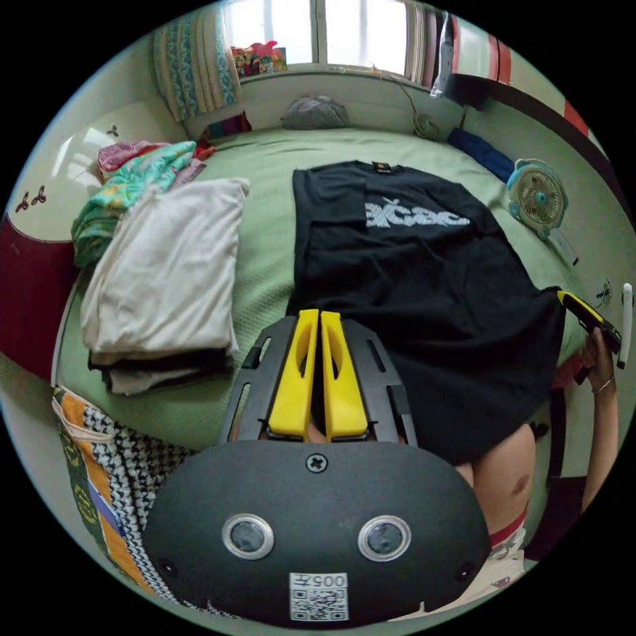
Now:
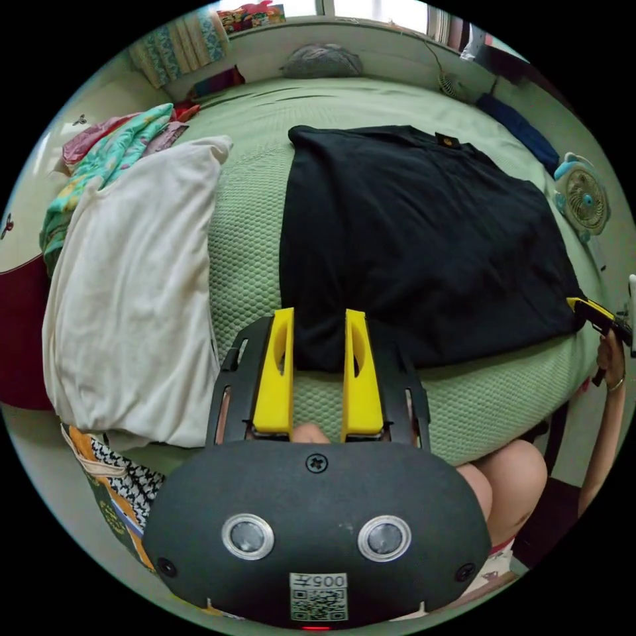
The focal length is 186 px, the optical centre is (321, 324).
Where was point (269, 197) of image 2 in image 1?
[272, 220]
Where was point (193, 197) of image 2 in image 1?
[231, 210]
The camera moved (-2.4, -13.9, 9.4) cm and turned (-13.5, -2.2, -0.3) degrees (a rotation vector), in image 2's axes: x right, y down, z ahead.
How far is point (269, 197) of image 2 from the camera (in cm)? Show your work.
In image 1: (272, 220)
Lens distortion: too large to triangulate
Depth by eye ≈ 22.0 cm
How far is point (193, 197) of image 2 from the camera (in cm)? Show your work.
In image 1: (231, 210)
Lens distortion: too large to triangulate
Depth by eye ≈ 13.0 cm
